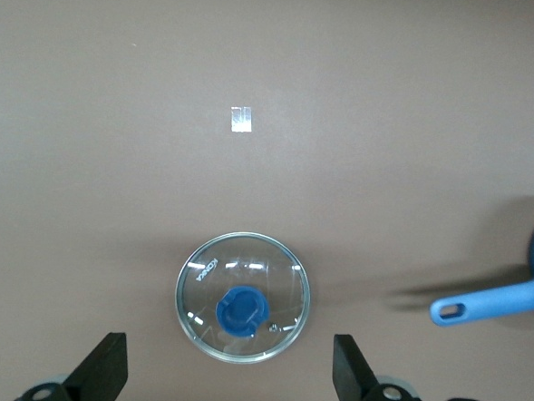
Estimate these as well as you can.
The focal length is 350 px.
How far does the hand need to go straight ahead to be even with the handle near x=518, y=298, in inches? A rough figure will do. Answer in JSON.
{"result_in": 7}

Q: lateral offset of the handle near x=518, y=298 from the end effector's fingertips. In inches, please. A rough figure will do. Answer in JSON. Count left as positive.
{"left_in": -11}

